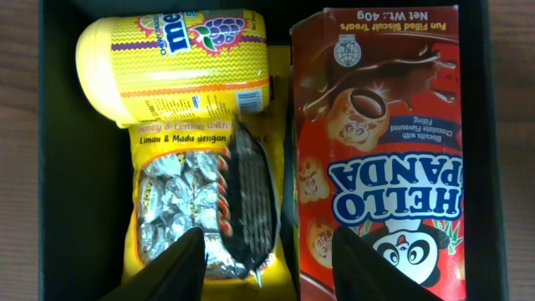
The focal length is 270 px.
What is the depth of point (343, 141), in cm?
11.0
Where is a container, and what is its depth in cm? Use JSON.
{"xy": [84, 145], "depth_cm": 14.0}
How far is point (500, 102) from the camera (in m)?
0.191
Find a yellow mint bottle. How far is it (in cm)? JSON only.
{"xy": [171, 66], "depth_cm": 12.6}
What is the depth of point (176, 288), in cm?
7.2
